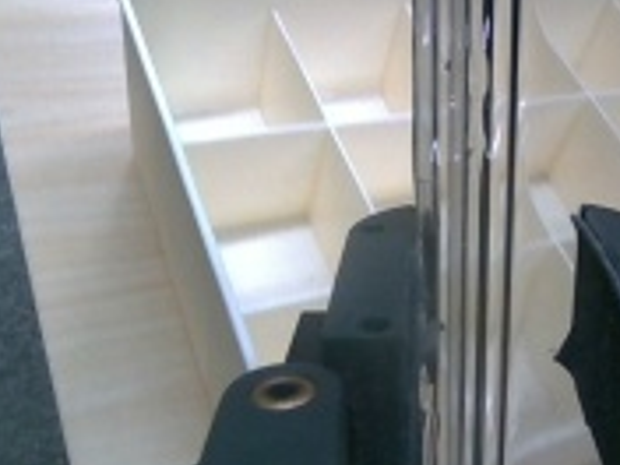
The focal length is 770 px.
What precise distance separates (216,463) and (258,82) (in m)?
0.265

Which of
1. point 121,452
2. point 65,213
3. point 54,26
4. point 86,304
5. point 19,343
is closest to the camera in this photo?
point 121,452

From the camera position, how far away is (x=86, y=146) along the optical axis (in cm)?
30.3

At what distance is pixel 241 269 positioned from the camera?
0.276m

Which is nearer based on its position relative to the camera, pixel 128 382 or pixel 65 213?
pixel 128 382

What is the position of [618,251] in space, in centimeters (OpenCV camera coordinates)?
(3.6, 0.2, 8.6)

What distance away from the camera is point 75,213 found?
284 mm

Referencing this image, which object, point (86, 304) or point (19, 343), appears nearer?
point (86, 304)

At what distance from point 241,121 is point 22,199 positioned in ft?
0.284

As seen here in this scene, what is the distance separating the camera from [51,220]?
0.280 meters

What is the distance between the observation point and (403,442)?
0.079 meters

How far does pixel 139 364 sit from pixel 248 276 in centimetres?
4.7

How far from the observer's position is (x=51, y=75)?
0.322 m

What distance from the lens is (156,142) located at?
0.770ft

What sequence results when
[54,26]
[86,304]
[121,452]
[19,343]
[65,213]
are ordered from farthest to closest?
[19,343]
[54,26]
[65,213]
[86,304]
[121,452]

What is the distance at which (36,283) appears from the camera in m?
0.264

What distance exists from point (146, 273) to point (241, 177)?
4.6cm

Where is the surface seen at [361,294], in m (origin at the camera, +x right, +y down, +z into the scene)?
(0.006, 0.007, 0.084)

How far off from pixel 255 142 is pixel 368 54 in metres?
0.095

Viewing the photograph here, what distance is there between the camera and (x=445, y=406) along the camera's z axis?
8.5 cm

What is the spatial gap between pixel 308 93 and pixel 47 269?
105mm

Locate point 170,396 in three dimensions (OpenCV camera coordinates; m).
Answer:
(-0.042, 0.051, 0.246)

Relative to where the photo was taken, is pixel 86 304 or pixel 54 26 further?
pixel 54 26
